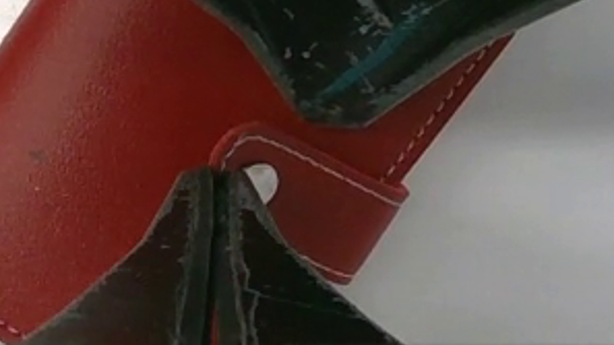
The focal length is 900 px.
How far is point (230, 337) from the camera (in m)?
0.082
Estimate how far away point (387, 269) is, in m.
0.189
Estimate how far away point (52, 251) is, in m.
0.158
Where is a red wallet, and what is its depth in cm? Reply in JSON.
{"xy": [120, 98], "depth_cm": 15.5}
